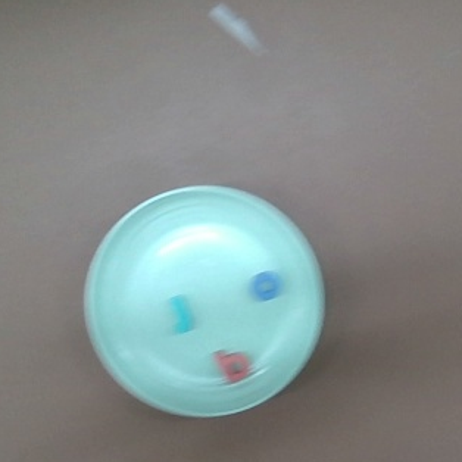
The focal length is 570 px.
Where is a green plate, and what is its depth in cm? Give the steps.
Pixel: (203, 287)
Opposite edges: (84, 300), (322, 300)
Apparent span = 322 − 84 = 238 px
Actual span ≈ 20.0 cm
Distance from the camera = focal length × actual span / apparent span = 570 × 20.0 / 238 = 47.9 cm
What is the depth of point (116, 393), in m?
0.518
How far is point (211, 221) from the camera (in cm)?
48.8
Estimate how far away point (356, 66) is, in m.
0.477
